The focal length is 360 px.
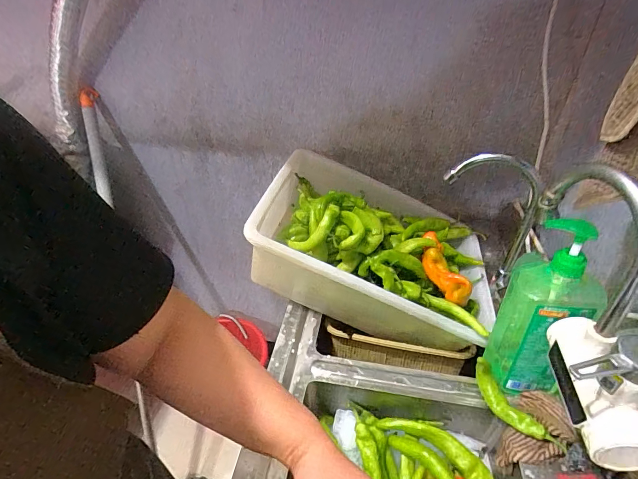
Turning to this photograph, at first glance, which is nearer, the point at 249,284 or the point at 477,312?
the point at 477,312

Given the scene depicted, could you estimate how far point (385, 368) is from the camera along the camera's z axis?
23.98 inches

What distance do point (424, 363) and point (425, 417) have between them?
0.103 meters

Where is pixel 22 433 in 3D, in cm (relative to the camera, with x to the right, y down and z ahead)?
(-15.2, 10.0, 18.7)

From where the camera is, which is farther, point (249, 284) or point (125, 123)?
point (249, 284)

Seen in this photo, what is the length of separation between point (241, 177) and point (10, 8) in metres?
0.699

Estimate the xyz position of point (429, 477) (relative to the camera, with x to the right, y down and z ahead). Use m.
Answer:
(0.165, 0.354, 0.542)

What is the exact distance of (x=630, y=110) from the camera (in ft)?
1.148

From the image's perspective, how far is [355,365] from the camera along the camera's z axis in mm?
608

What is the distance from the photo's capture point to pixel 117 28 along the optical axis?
95.2 centimetres

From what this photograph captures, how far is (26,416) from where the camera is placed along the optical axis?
0.187 metres

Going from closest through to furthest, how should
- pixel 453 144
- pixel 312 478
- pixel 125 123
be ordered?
pixel 312 478, pixel 453 144, pixel 125 123

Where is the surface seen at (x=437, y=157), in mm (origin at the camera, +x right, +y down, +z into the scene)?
(282, -195, 866)

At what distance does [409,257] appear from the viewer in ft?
2.264

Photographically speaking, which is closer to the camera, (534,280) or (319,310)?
(534,280)

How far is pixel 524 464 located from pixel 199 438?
98.5 cm

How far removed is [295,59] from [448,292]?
659 mm

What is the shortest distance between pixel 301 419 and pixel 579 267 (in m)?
0.377

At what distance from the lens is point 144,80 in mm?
1004

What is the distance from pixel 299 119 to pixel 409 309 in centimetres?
60.1

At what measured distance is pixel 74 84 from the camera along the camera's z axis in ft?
3.321

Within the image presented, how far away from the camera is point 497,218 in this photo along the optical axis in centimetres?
87.9

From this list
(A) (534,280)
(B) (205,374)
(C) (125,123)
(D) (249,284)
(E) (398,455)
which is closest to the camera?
(B) (205,374)
